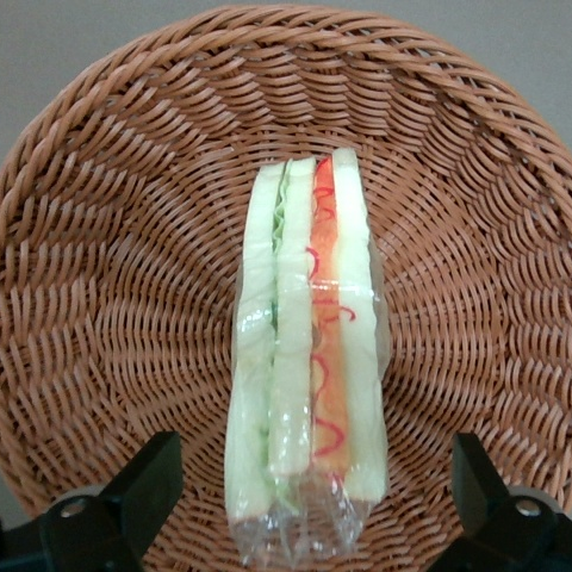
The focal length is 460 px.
How far are the pincers' tips from the basket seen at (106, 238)? (Unit: metres)
Answer: 0.160 meters.
